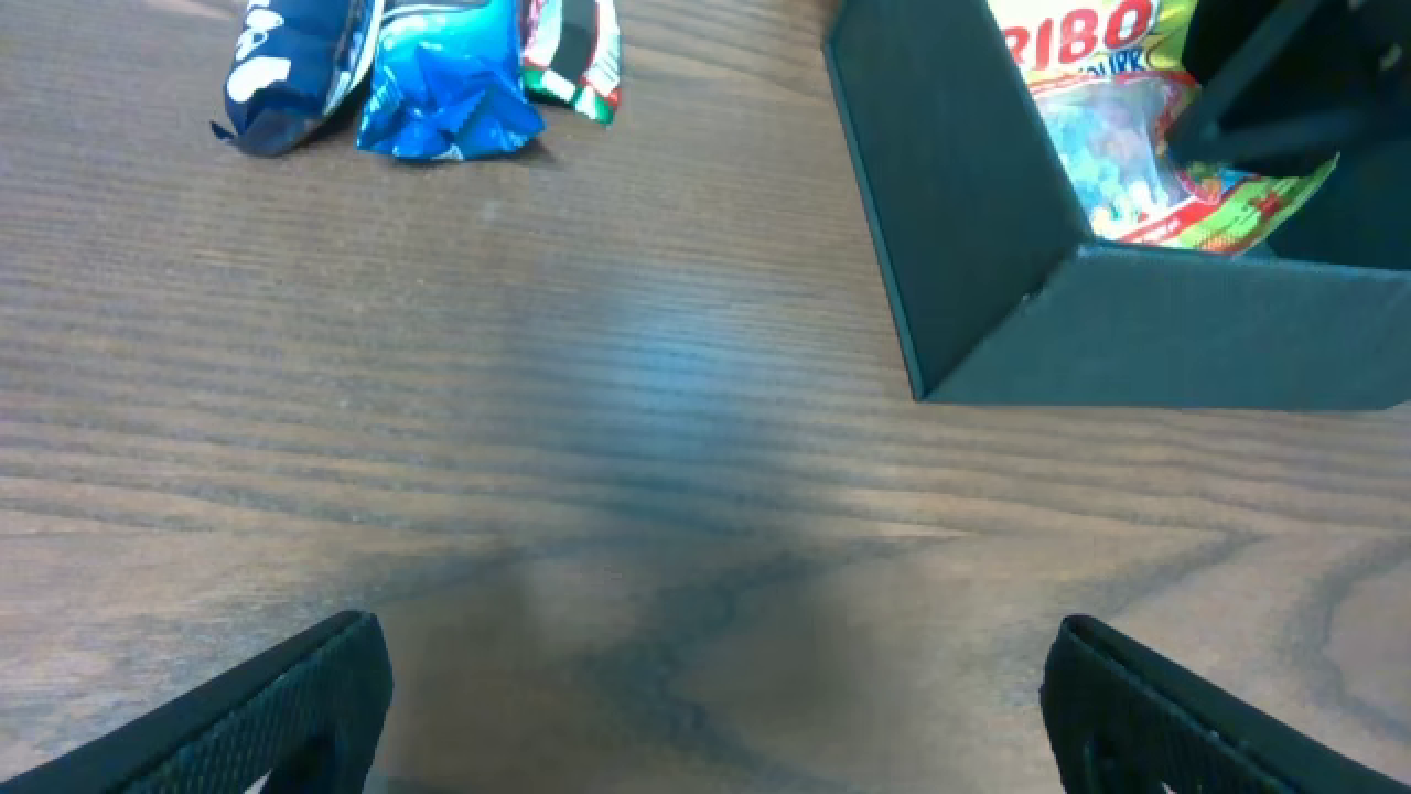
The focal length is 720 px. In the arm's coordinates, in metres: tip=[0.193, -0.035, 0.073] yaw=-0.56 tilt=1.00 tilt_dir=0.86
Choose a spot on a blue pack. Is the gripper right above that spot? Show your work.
Blue pack: pixel (300, 62)
Spot straight below the gripper: (621, 720)
Offset right in the picture: about -0.108 m
Offset up in the picture: about 0.167 m
Picture right, in the arm's axes = (cos(yaw), sin(yaw)) = (cos(-0.56), sin(-0.56)) = (0.847, -0.531)
Picture up, in the arm's axes = (-sin(yaw), cos(yaw)) = (0.531, 0.847)
Move = offset right * picture right + offset up * picture up = -0.108 * (0.847, -0.531) + 0.167 * (0.531, 0.847) = (-0.003, 0.199) m
Goal = tip + move = (0.193, -0.035) + (-0.003, 0.199) = (0.190, 0.164) m
Distance to move = sqrt((-0.003)^2 + 0.199^2) = 0.199 m
Lined up (within 0.02 m)? 0.199 >= 0.02, so no
